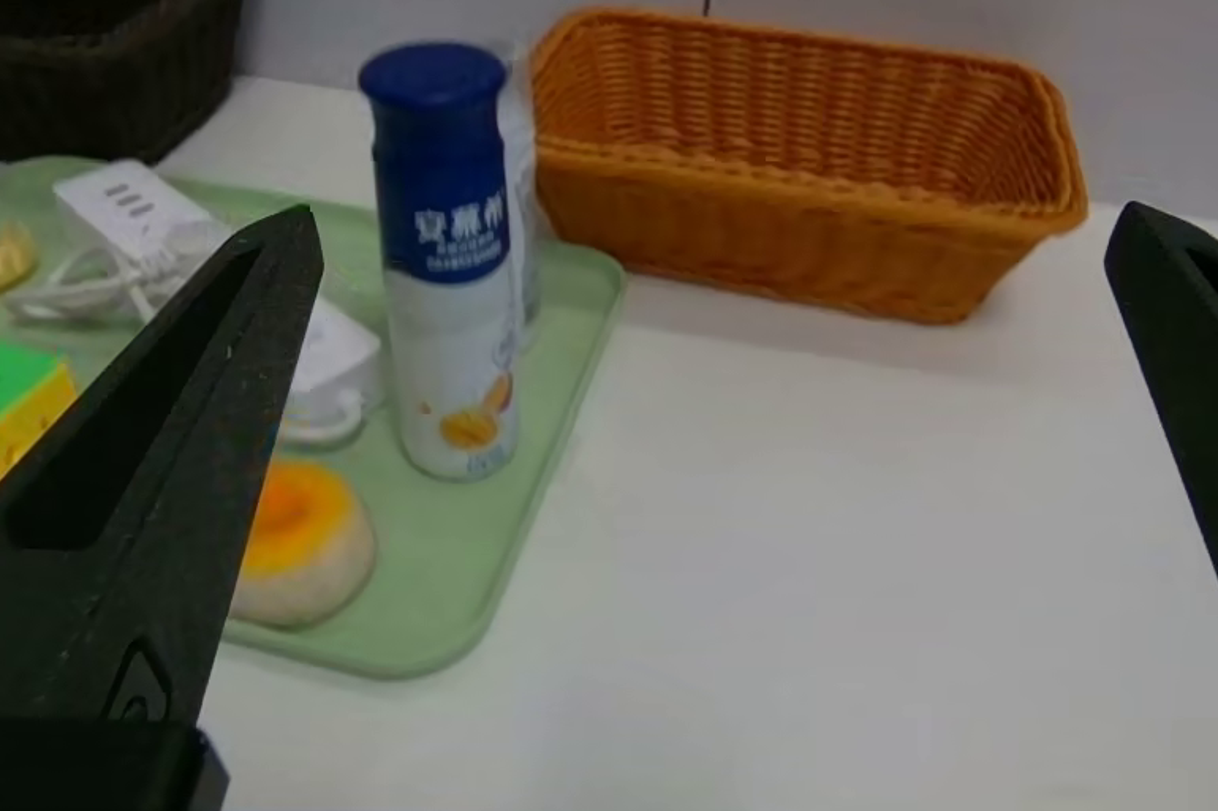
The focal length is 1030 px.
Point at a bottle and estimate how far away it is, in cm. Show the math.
Location: (434, 79)
Edges: (385, 264), (507, 258)
Apparent span = √((507 - 385)² + (264 - 258)²) = 122 px
Real span ≈ 4.3 cm
Distance = focal length · real span / apparent span = 1030 · 4.3 / 122 = 36.3 cm
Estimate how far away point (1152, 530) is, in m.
0.432
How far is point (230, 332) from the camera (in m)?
0.100
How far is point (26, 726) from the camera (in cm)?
6.2
